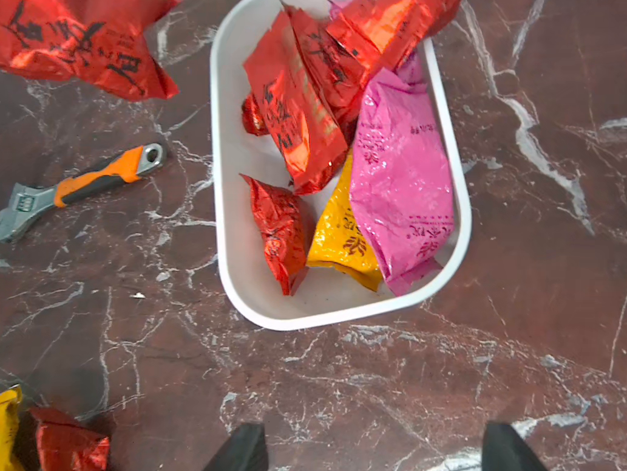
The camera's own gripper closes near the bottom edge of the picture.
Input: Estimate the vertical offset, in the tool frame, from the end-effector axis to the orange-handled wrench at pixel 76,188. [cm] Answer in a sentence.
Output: The gripper should go 6.7 cm down.
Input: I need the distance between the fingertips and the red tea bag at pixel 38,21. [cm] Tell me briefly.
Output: Something like 18.2 cm.
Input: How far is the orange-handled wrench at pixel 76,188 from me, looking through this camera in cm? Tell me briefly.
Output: Somewhere near 38.7 cm.
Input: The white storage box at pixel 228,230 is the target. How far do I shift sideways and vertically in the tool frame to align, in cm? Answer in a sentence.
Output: Move the gripper 9.8 cm left and 4.6 cm down.
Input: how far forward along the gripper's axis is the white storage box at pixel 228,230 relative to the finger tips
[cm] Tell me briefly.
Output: Roughly 17.7 cm ahead of the tips.
